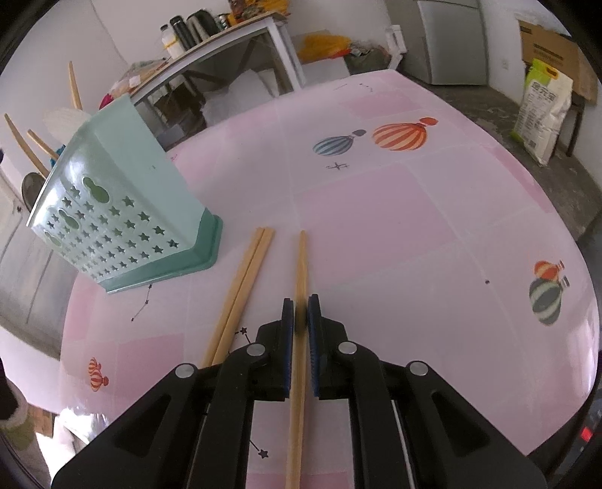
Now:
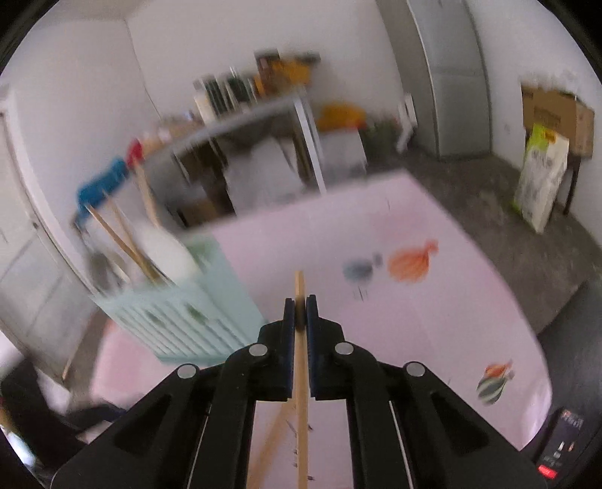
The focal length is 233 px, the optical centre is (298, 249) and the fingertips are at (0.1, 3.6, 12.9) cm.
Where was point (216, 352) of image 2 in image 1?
[147, 260]
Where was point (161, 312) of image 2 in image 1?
[75, 210]
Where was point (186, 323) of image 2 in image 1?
[102, 219]
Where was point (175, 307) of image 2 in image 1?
[82, 194]
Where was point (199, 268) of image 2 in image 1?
[89, 117]
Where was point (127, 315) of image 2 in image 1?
[53, 229]
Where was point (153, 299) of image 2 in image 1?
[61, 189]
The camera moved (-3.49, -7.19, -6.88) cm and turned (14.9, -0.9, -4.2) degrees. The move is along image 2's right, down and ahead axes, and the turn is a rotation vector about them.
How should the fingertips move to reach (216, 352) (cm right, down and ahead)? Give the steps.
Match in image 1: (147, 260)
Lens distortion: too large to triangulate
Depth ≈ 24.3 cm
Right of the camera ≈ -9.7 cm
Down from the camera ≈ 12.1 cm
Offset = (right, down, depth) - fingertips = (-9.7, 12.1, 24.3) - (0.1, 3.6, 12.9) = (-9.8, 8.5, 11.4) cm
Is that point where the fingertips would close? no
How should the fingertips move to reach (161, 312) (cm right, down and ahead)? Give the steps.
Match in image 1: (75, 210)
Lens distortion: too large to triangulate
Depth ≈ 19.7 cm
Right of the camera ≈ -13.7 cm
Down from the camera ≈ 6.3 cm
Offset = (right, down, depth) - fingertips = (-13.7, 6.3, 19.7) - (0.1, 3.6, 12.9) = (-13.8, 2.7, 6.8) cm
Is that point where the fingertips would close? no
